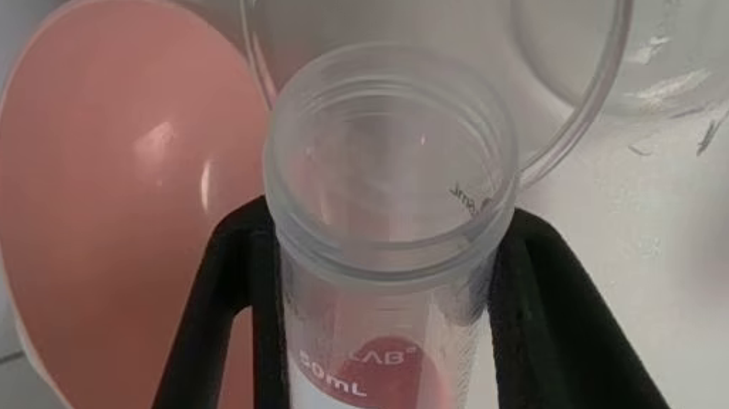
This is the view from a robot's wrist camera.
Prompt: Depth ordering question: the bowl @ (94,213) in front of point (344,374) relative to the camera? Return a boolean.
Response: false

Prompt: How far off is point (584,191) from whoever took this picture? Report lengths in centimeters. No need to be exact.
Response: 27 centimeters

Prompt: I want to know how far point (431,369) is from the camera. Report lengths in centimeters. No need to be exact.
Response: 13 centimeters

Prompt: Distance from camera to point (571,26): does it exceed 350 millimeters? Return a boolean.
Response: false

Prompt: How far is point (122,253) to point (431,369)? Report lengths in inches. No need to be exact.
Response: 9 inches

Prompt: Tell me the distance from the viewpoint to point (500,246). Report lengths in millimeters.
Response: 120 millimeters

